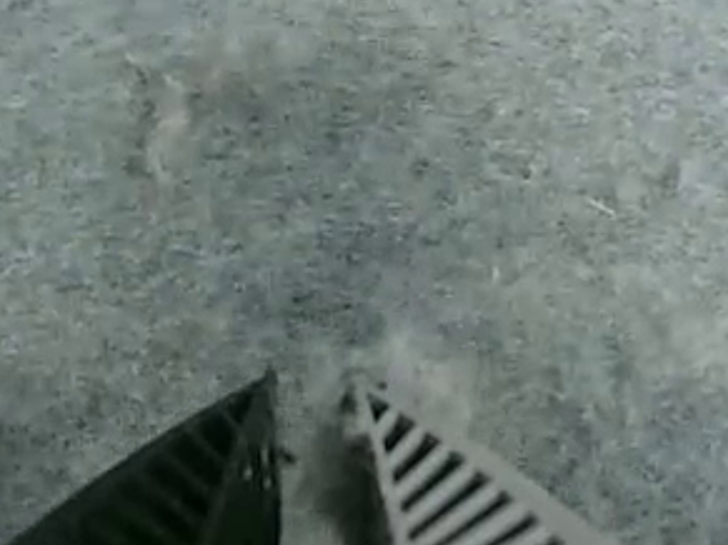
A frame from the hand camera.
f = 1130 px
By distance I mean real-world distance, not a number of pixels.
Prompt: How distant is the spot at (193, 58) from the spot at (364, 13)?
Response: About 5.7 centimeters, straight-line.

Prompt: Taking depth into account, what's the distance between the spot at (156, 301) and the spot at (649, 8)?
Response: 18.9 centimeters or so.

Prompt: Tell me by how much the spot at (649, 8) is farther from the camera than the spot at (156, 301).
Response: Estimated 8.4 centimeters.

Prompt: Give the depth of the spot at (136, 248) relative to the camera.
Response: The depth is 28.7 centimeters.

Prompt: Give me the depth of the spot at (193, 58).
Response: Estimated at 33.4 centimeters.

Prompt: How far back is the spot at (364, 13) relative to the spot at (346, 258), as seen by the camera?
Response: 6.4 centimeters.

